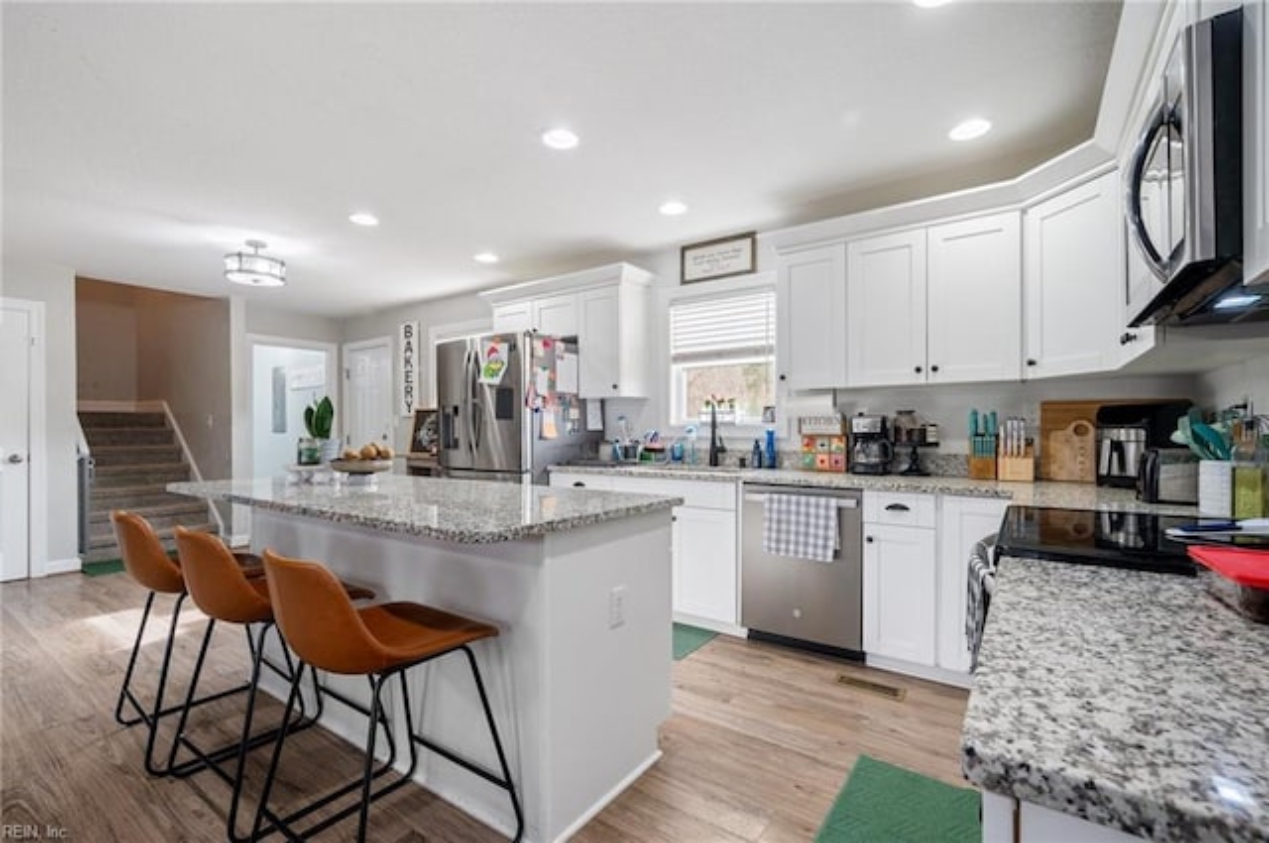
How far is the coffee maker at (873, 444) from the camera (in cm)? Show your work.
Endpoints: (871, 415), (871, 474)
Physical size ≈ 32.6 cm
Size in pixels = 474 - 415 = 59 px
Focal length ≈ 590 px
Distance = focal length × physical size / size in pixels = 590 × 32.6 / 59 = 326.0 cm
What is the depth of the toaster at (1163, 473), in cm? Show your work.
Endpoints: (1137, 476), (1198, 476)
Physical size ≈ 22.2 cm
Size in pixels = 1198 - 1137 = 61 px
Distance = focal length × physical size / size in pixels = 590 × 22.2 / 61 = 214.7 cm
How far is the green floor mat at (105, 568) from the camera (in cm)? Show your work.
Endpoints: (80, 571), (123, 565)
Physical size ≈ 36.5 cm
Size in pixels = √((123 - 80)² + (571 - 565)²) = 43 px
Distance = focal length × physical size / size in pixels = 590 × 36.5 / 43 = 500.8 cm
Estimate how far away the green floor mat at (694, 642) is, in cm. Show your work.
Endpoints: (671, 634), (717, 634)
Physical size ≈ 25.2 cm
Size in pixels = 717 - 671 = 46 px
Distance = focal length × physical size / size in pixels = 590 × 25.2 / 46 = 323.2 cm
